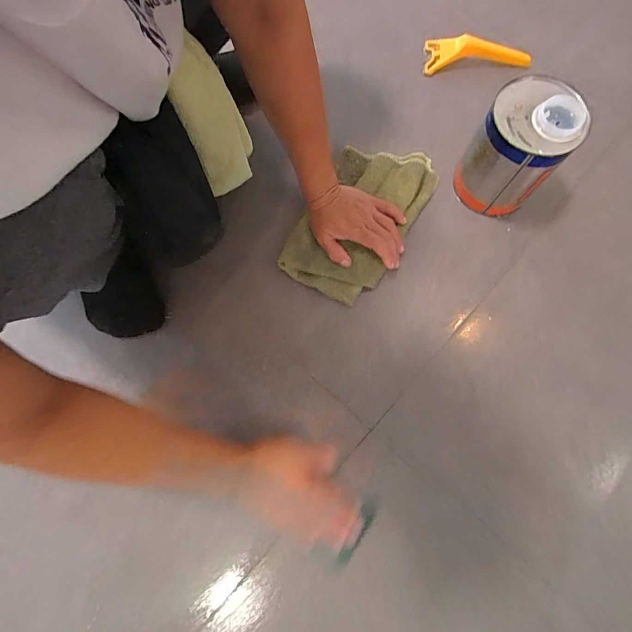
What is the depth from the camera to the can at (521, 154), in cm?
44.0
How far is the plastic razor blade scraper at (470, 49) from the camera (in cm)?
52.6
